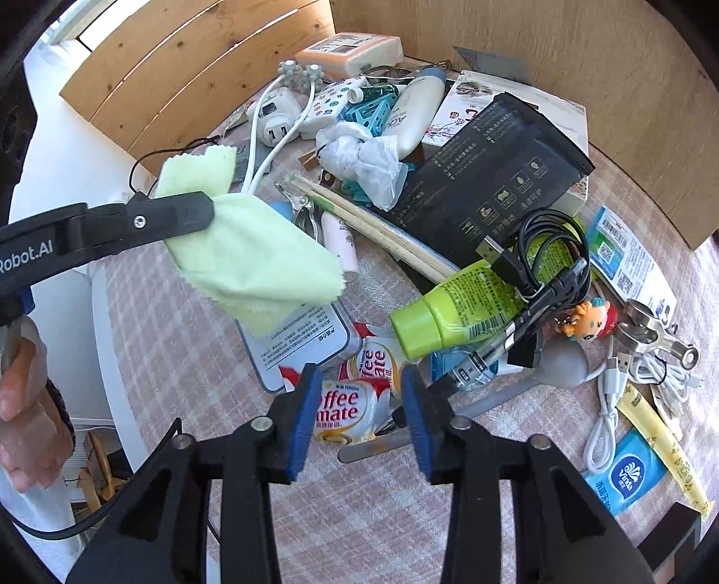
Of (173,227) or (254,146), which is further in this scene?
(254,146)

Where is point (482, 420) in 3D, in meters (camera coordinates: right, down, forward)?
(0.073, 0.072, 0.144)

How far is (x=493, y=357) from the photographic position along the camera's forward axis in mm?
122

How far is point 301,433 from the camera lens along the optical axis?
81mm

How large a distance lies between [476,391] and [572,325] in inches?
2.74

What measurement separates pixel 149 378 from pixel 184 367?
2.78 inches

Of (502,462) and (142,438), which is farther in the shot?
(142,438)

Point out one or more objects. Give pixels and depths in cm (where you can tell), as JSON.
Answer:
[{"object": "black pouch", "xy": [490, 193], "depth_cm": 14.1}, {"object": "Coffee-mate sachet", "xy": [346, 411]}, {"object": "black coiled cable", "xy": [544, 256]}, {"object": "green tube", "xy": [459, 306], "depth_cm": 13.5}, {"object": "Vinda tissue pack", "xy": [625, 472]}]

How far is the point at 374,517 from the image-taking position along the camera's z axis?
14.3 cm

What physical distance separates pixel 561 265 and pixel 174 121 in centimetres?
47.4

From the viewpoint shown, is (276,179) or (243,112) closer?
(276,179)

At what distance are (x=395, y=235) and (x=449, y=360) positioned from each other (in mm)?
81

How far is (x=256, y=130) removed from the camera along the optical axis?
0.733 feet

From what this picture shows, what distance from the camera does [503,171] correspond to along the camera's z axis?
5.32 inches

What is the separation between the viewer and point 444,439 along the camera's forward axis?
0.073 m

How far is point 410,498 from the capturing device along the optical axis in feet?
0.466

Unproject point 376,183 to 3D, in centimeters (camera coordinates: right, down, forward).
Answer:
(1.0, -7.0, 15.7)

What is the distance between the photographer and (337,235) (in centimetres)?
18.1
